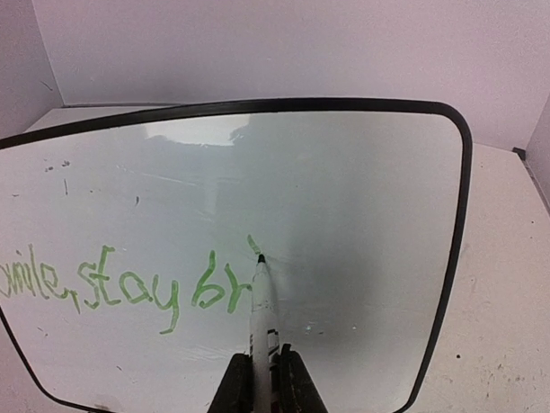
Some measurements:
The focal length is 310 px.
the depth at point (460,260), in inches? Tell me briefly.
Point (460,260) appears at a camera distance of 11.9 inches.

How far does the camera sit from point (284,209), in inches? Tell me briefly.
In camera coordinates, point (284,209) has a depth of 5.4 inches.

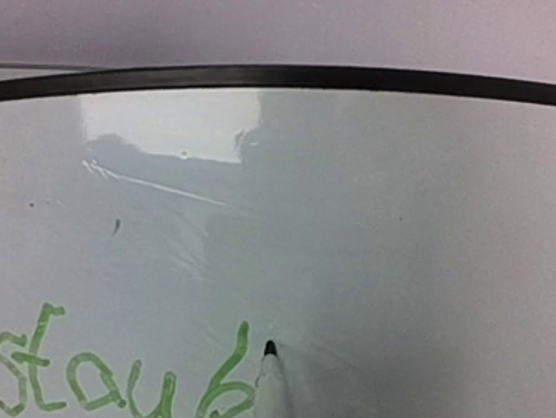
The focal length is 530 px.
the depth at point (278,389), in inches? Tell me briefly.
Point (278,389) appears at a camera distance of 5.4 inches.

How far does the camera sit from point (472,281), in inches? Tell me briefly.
In camera coordinates, point (472,281) has a depth of 5.2 inches.

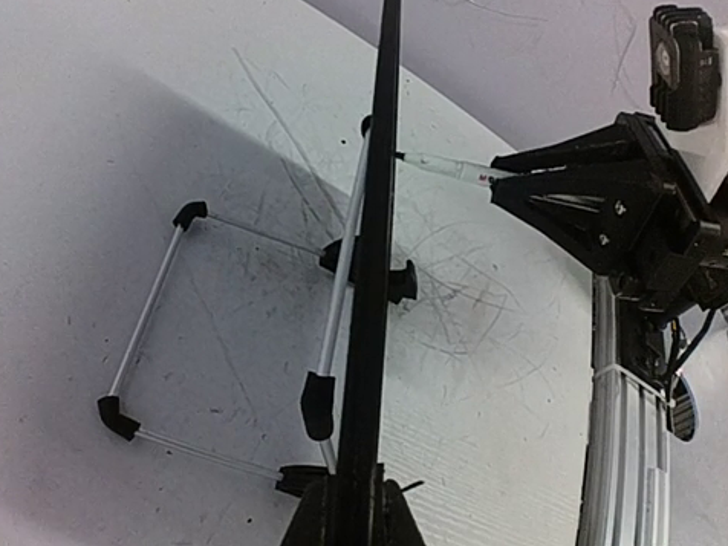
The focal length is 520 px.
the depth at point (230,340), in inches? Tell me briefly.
Point (230,340) appears at a camera distance of 11.8 inches.

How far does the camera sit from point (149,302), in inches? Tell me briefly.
In camera coordinates, point (149,302) has a depth of 11.2 inches.

